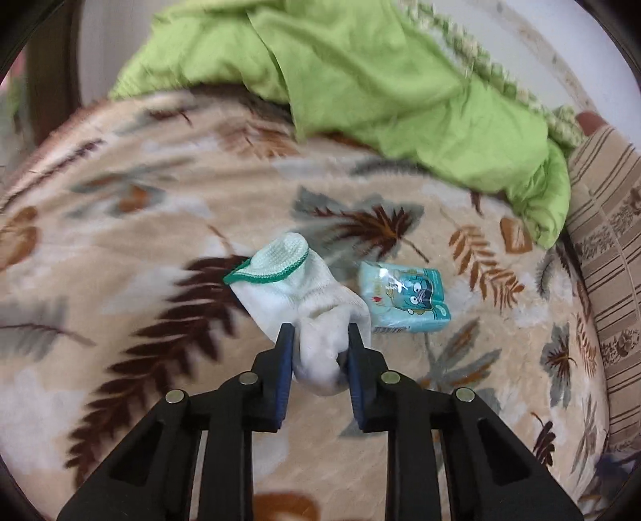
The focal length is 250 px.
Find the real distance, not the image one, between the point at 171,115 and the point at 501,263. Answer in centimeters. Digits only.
54.2

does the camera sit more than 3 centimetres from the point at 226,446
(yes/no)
Yes.

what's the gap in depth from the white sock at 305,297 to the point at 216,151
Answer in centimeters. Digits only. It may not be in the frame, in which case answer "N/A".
13.2

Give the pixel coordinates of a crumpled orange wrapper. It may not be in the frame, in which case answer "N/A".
N/A

